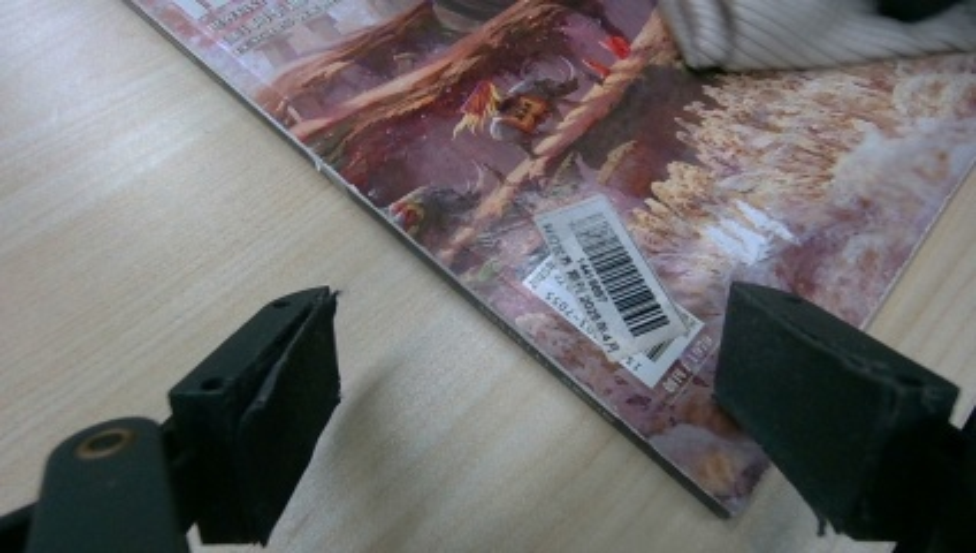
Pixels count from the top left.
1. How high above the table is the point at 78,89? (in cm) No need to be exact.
Its height is 0 cm.
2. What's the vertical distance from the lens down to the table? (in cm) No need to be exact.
It's 11 cm up.
